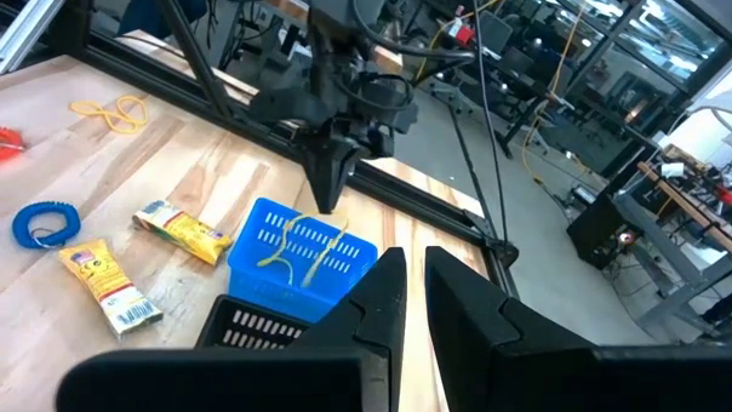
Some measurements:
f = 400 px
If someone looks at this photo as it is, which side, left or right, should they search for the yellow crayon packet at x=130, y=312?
left
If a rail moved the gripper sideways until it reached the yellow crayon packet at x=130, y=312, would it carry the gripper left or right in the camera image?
left
